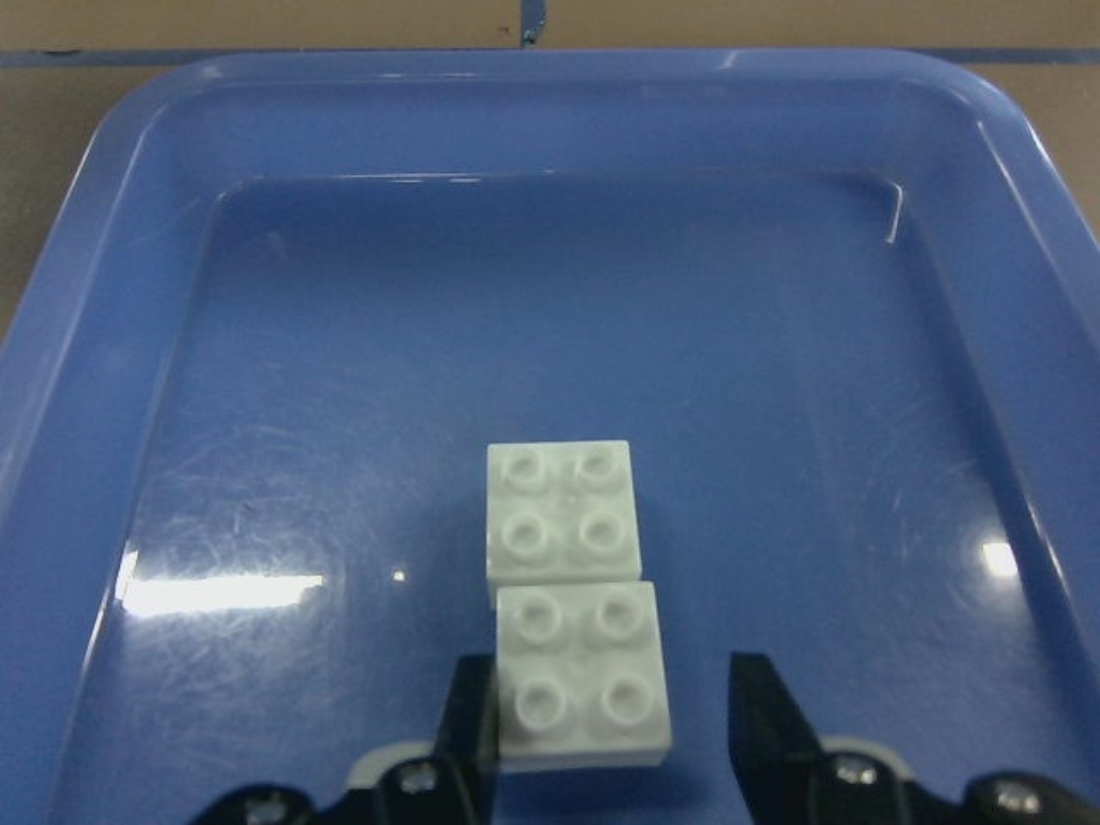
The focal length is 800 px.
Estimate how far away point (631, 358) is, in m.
0.219
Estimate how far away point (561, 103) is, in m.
0.244
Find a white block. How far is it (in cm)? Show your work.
Pixel: (578, 645)
Edges: (578, 586), (586, 766)
Apparent size = √((586 − 578)² + (766 − 586)²) = 180 px
Physical size ≈ 3.3 cm
Depth = focal length × physical size / apparent size = 800 × 3.3 / 180 = 14.7 cm
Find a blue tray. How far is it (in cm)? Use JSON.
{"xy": [803, 274], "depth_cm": 23.6}
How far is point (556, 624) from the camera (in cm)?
15.4
